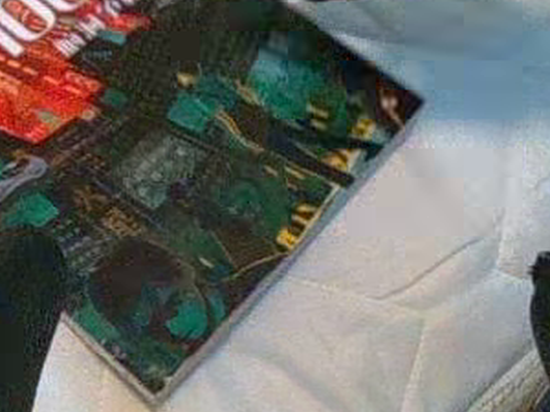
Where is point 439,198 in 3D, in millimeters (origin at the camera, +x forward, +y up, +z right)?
(279, 2, 59)

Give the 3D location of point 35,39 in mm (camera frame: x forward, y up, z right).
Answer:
(272, 61, -87)

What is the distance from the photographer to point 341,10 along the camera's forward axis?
0.992 ft

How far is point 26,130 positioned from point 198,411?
111 mm

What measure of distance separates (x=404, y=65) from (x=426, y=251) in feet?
0.244

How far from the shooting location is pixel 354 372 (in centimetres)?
25.6

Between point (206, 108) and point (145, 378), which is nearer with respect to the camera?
point (145, 378)

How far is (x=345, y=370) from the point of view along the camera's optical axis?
10.05 inches

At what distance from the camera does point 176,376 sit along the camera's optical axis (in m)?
0.233

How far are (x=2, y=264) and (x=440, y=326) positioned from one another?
0.695 feet

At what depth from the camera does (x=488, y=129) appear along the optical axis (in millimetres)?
293

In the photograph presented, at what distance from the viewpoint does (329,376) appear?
25.3 cm

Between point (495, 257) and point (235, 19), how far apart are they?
0.131m

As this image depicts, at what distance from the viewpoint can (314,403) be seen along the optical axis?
0.249 meters

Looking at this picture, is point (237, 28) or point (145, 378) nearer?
point (145, 378)

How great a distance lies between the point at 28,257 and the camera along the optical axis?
0.087 m

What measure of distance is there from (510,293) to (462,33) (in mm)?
105

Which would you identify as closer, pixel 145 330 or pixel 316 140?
pixel 145 330

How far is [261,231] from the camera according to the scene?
0.829 feet

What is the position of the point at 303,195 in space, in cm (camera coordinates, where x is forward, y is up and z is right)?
(26.0, 0.3, 0.9)

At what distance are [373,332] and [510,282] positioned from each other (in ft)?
0.193
